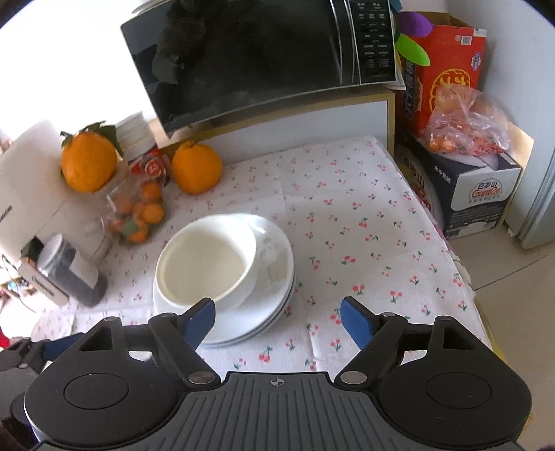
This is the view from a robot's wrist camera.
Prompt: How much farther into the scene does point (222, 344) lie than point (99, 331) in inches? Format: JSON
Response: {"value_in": 6.7}

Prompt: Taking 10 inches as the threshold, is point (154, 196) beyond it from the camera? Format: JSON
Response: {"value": true}

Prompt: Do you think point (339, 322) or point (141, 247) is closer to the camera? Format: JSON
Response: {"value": "point (339, 322)"}

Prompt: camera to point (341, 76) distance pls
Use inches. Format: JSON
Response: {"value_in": 15.0}

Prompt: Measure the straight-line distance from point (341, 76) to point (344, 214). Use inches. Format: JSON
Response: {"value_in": 9.9}

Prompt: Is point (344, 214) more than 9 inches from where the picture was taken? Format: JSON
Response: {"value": true}

